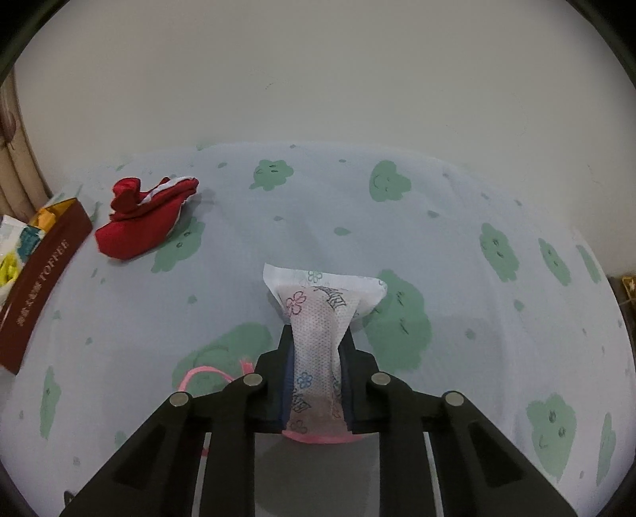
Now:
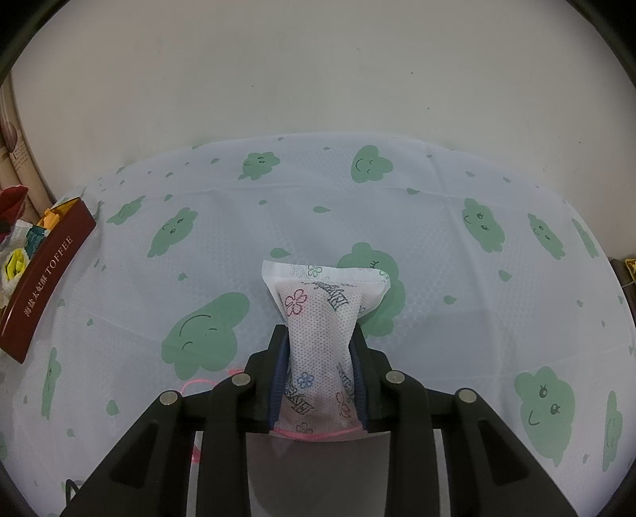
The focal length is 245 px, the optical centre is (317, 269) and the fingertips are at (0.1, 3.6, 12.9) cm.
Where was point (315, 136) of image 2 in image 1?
[329, 146]
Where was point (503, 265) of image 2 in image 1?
[517, 294]
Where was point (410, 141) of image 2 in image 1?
[425, 158]
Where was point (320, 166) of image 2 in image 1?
[336, 180]
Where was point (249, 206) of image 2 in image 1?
[263, 221]
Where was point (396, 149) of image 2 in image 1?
[413, 166]
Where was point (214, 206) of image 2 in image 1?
[224, 218]
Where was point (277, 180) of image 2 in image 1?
[292, 193]
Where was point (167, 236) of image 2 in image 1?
[173, 249]
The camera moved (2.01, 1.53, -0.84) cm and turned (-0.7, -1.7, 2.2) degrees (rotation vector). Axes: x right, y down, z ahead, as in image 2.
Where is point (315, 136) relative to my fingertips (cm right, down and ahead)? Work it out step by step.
In image 1: (329, 146)
Lens distortion: too large to triangulate
Depth by eye: about 28.7 cm
Right of the camera: about -0.4 cm
Down from the camera: about -17.3 cm
Offset = (right, down, depth) - fingertips = (-0.4, -17.3, 28.7) - (0.1, 3.6, 12.9) = (-0.5, -20.9, 15.8) cm
If I closed now, would that point be between the fingertips? no
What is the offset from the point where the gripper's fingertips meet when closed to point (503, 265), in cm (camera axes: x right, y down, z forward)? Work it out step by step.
In image 1: (517, 294)
Lens distortion: too large to triangulate
Depth by eye: about 14.9 cm
Right of the camera: about 14.3 cm
Down from the camera: about -0.3 cm
Offset = (right, down, depth) - fingertips = (14.3, -0.3, 14.9) - (0.1, 3.6, 12.9) = (14.2, -3.9, 2.0) cm
If I closed now, would that point be between the fingertips? no
